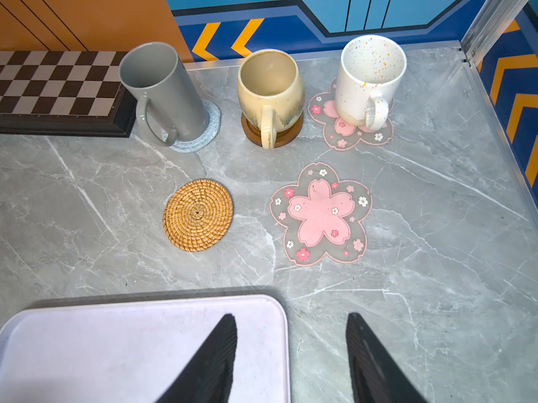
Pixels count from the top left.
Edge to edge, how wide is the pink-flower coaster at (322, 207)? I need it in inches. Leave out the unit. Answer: 5.7
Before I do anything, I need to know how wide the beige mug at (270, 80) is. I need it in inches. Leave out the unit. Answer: 3.7
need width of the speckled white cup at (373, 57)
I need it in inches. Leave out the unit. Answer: 3.3
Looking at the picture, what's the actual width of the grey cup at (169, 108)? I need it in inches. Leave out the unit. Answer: 3.2
